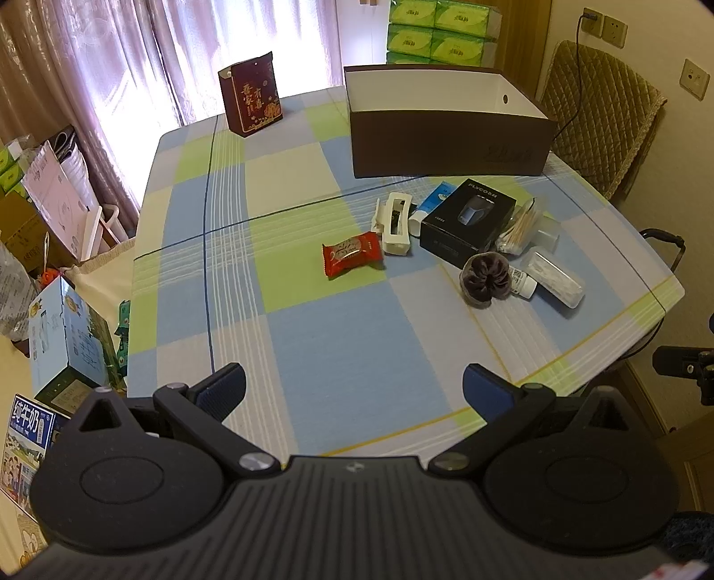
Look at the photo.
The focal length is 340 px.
### Determine the physical width of the red candy wrapper at column 358, row 250. Answer in mm. A rough figure will do.
32 millimetres.

### How long is the red candy wrapper at column 358, row 250 physically? Answer in mm. A rough figure will do.
66 millimetres.

### I want to know how far the brown box at column 417, row 119 is from the camera. Answer in mm. A rough figure will do.
409 millimetres.

